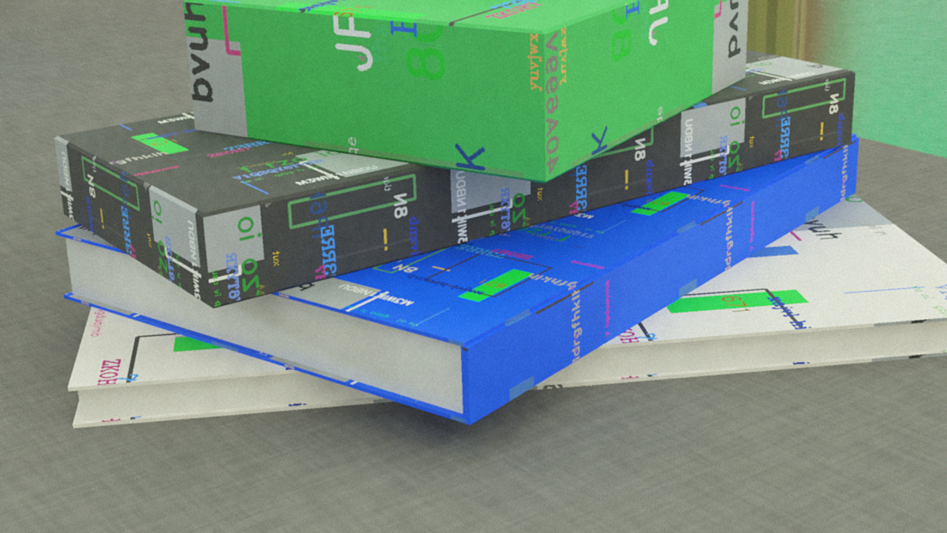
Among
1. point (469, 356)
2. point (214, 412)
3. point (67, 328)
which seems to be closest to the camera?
point (469, 356)

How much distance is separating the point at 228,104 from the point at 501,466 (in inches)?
5.23

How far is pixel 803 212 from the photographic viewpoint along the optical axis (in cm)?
45.4

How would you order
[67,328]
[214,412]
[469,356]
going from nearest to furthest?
[469,356] < [214,412] < [67,328]

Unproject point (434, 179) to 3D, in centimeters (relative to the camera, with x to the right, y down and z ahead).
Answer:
(-1.0, -2.2, 37.5)

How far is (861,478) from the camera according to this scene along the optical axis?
1.064 ft

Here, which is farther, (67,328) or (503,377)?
(67,328)

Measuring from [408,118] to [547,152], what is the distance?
0.130 ft

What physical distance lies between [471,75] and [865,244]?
0.148 meters

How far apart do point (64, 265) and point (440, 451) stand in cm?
18.4

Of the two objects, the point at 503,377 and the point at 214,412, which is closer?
the point at 503,377

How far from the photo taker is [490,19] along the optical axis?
356 mm

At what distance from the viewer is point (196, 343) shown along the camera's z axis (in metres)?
0.379

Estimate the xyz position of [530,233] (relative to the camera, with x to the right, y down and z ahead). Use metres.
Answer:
(0.015, -0.009, 0.393)

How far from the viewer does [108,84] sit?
0.723 metres

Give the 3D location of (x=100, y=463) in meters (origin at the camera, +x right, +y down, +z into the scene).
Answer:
(-0.086, 0.046, 0.341)

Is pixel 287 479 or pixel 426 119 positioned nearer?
pixel 287 479

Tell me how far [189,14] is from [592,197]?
0.396 ft

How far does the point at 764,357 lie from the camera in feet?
1.247

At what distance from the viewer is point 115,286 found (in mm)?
400

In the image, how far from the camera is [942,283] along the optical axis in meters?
0.405

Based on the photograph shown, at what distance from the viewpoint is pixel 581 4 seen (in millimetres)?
372
